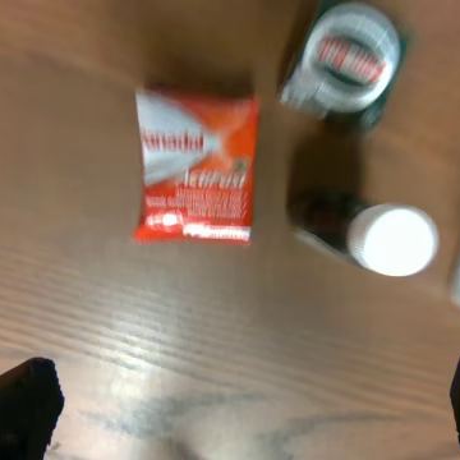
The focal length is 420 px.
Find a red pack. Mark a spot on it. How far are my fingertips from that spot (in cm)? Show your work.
Where the fingertips would meet: at (242, 377), depth ≈ 9.5 cm
Red pack: at (198, 129), depth ≈ 23.1 cm
Ahead = object depth - fingertip depth = 23.1 - 9.5 = 13.6 cm
Right of the fingertips ≈ -2.6 cm
Down from the fingertips ≈ -9.0 cm
Total distance = √(ahead² + right² + down²) = √(13.6² + (-2.6)² + (-9.0)²) = 16.5 cm
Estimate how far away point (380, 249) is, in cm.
17.3
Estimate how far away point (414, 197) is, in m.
0.289
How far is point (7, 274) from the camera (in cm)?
26.0
